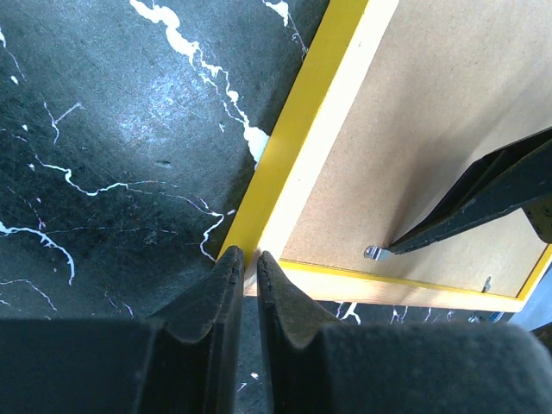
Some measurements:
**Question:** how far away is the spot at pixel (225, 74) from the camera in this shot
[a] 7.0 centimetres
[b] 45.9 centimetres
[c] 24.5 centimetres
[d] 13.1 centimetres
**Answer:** d

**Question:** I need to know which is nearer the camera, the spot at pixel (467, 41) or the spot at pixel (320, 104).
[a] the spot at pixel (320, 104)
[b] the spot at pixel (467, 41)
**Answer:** a

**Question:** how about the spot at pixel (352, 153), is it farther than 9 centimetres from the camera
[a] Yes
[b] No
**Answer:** a

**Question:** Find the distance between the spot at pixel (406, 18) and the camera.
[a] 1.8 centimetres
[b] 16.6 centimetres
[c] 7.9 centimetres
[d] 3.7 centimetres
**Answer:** b

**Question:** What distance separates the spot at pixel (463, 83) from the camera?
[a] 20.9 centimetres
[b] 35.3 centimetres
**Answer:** a

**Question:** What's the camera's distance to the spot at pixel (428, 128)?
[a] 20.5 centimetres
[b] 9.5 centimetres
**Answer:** a

